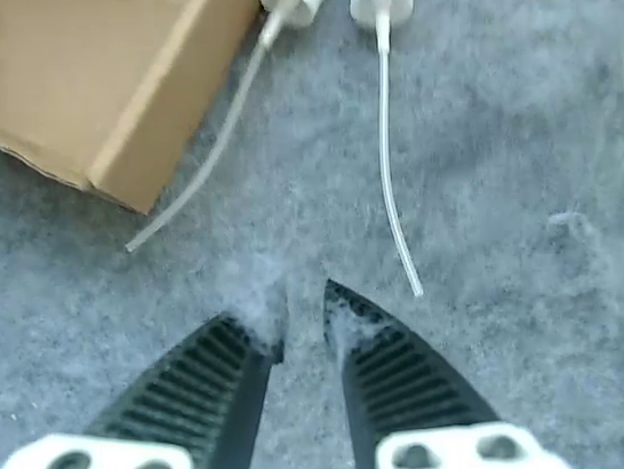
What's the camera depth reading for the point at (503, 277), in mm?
About 179 millimeters.
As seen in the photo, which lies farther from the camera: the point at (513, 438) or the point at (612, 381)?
The point at (612, 381).
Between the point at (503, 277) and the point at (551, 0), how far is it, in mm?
About 107 millimeters.
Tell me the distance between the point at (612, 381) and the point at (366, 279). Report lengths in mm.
About 84 millimeters.
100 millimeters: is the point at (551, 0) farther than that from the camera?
Yep.
